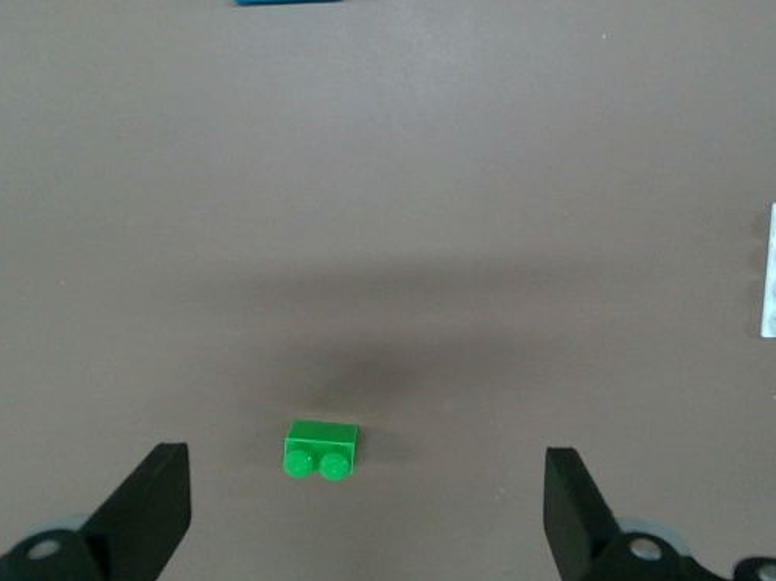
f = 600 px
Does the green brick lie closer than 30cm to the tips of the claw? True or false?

False.

